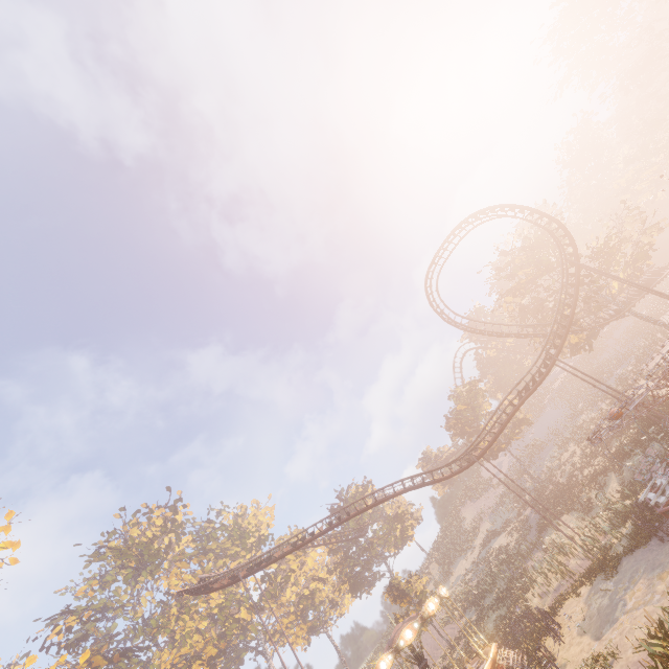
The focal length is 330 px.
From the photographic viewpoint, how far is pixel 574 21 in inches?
2158

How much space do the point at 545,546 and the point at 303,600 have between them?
3786cm

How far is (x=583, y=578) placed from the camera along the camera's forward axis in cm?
1992

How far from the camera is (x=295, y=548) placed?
29.1m

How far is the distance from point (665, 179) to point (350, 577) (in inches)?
3243

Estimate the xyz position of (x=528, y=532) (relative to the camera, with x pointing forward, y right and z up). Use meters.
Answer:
(36.25, 21.01, -21.47)

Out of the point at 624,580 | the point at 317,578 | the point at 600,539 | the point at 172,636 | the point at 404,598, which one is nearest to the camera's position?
the point at 624,580

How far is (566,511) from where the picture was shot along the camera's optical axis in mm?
31953

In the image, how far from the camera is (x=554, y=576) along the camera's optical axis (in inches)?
955

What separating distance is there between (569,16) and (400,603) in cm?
8764

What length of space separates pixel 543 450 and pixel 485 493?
1386 centimetres

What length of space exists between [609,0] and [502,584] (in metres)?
82.4

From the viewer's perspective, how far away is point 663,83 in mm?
54906

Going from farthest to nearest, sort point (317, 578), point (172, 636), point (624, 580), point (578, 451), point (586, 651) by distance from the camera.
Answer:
point (317, 578), point (172, 636), point (578, 451), point (624, 580), point (586, 651)

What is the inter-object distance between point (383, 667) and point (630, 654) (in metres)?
12.5

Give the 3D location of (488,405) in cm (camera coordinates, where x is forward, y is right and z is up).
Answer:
(5103, 2352, -1076)

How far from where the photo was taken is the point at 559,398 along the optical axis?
62.9 meters

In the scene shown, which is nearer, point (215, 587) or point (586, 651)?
point (586, 651)

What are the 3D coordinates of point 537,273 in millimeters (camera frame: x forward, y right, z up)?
(35594, 21634, 6507)

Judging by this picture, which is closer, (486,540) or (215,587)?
(215,587)

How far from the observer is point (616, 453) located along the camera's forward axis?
29.1 m

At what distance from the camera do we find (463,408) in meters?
45.5
